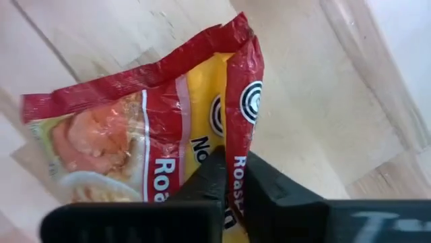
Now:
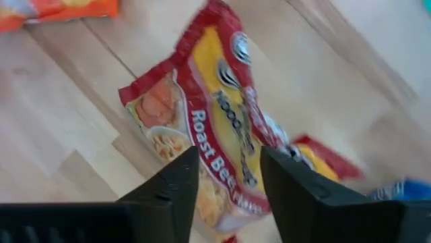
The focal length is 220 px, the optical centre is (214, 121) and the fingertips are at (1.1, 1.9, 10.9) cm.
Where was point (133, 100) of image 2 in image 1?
[50, 119]
